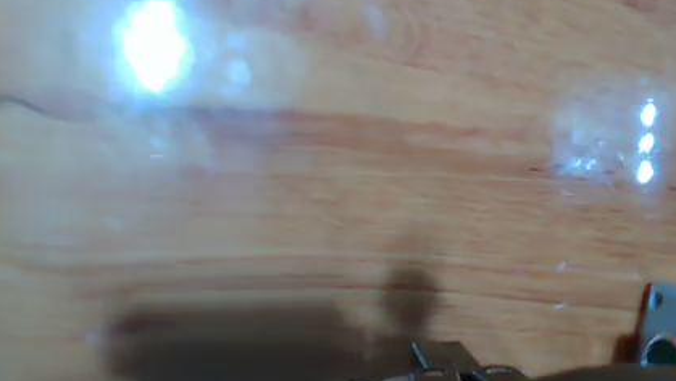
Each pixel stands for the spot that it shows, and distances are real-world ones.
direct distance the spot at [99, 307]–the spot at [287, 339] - 81 mm.
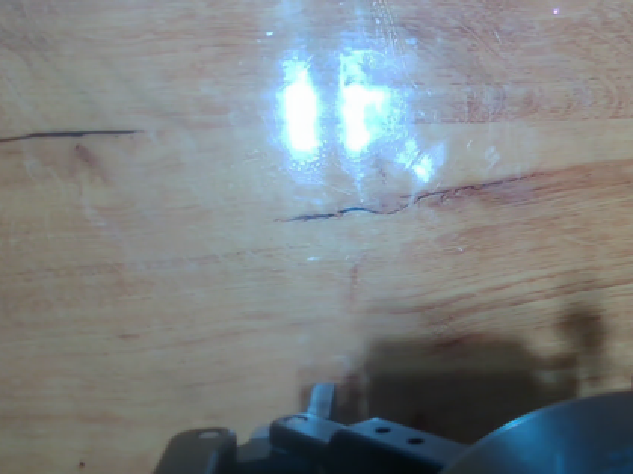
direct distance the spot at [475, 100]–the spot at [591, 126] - 74 mm.
